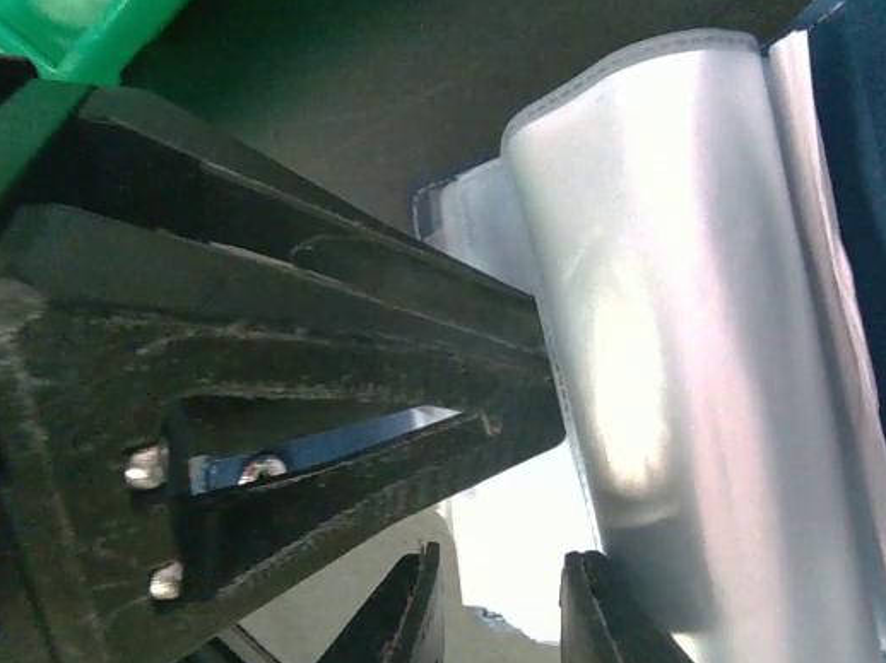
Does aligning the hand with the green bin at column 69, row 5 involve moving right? no
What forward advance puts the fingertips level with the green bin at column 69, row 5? 10.4 centimetres
